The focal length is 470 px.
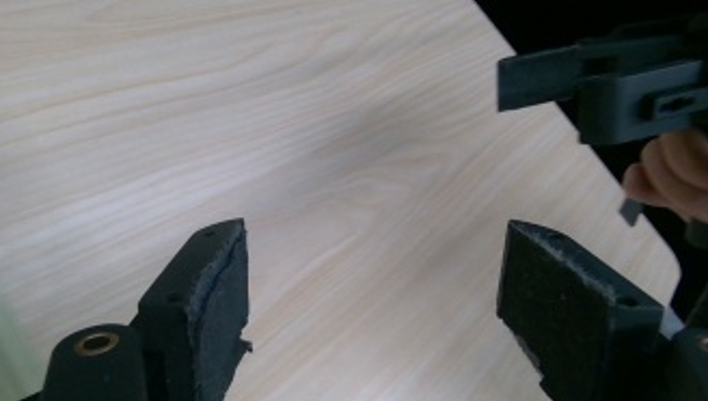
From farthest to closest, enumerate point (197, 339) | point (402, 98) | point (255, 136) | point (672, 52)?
point (402, 98) → point (255, 136) → point (672, 52) → point (197, 339)

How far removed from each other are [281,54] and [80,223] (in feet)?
0.609

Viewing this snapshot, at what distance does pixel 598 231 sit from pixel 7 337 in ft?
1.513

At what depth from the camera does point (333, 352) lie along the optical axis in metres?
0.250

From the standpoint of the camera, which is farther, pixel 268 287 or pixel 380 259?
pixel 380 259

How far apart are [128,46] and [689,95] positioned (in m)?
0.276

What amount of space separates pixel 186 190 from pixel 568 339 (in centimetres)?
21.5

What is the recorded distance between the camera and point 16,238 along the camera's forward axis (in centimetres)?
19.7

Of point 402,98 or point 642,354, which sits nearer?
point 642,354

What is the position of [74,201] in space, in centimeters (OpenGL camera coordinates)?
(-13.4, 0.0, -21.7)

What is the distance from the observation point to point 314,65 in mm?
349

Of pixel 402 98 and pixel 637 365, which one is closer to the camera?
pixel 637 365

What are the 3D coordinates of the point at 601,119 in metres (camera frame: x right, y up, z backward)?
(0.084, 0.027, -0.164)

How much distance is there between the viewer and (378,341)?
0.269 metres

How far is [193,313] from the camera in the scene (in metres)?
0.067

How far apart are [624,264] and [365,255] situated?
29.4cm

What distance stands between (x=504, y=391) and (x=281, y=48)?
280 mm

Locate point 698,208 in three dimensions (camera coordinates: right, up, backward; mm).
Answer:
(174, -4, -243)

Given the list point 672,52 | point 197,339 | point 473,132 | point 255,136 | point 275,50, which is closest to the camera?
point 197,339

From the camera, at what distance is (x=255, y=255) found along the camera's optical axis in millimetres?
253

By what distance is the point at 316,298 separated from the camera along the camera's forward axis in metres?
0.261

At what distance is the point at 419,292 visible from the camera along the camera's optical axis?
0.302 m

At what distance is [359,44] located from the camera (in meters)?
0.391
